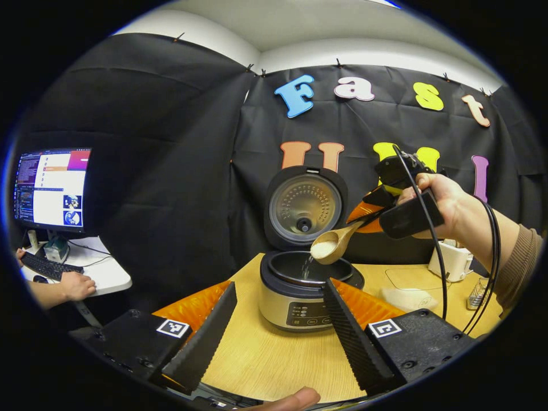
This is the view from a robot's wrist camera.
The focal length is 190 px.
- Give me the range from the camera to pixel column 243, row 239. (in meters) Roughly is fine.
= 0.94
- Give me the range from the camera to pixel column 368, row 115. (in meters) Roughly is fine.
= 0.68
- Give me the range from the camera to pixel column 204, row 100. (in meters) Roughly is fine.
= 0.76
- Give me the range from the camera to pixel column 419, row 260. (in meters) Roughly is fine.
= 0.62
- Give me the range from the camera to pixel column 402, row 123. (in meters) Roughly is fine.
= 0.60
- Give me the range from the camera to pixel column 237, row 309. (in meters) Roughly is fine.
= 0.36
